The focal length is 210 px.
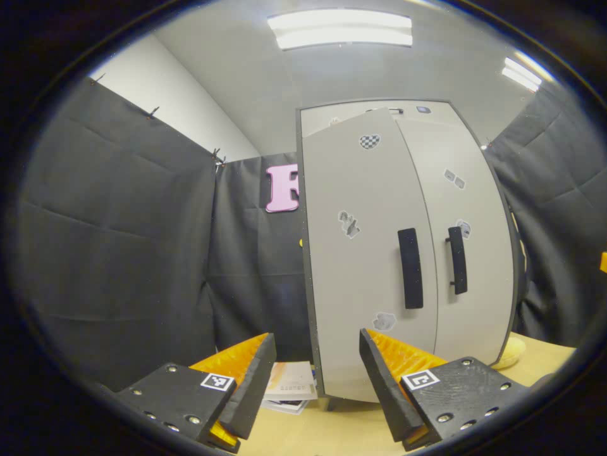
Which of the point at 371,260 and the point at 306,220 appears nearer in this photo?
the point at 371,260

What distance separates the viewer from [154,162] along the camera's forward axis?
78.1cm

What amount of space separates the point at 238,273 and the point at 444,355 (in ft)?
3.10

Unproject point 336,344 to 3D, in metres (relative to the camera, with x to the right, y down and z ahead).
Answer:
(0.072, 0.296, 0.382)

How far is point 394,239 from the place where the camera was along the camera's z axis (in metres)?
0.38

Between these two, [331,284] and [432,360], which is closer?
[432,360]

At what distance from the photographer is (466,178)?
0.36m

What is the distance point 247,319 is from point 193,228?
598mm

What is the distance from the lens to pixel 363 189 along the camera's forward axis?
42.9 cm

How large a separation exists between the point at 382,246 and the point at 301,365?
68.0 centimetres

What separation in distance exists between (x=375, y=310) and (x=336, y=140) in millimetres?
478

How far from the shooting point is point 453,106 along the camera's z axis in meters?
0.43

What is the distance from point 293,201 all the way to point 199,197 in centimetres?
55.0

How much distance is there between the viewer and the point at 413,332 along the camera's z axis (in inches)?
12.54

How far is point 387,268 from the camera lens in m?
0.37

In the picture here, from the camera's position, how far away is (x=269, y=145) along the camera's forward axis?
2.95 meters

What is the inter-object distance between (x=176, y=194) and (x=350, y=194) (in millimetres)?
905

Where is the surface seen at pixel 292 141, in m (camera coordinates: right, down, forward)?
(-0.182, -1.514, 2.867)

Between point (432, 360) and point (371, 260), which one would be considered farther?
point (371, 260)

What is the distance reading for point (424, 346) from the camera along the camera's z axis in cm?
29.9

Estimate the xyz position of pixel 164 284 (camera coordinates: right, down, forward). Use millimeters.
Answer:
(-617, 274, 705)

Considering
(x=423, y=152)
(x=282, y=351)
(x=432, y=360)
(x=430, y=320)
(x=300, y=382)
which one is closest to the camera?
(x=432, y=360)

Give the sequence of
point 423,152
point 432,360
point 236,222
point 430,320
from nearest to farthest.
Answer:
1. point 432,360
2. point 430,320
3. point 423,152
4. point 236,222
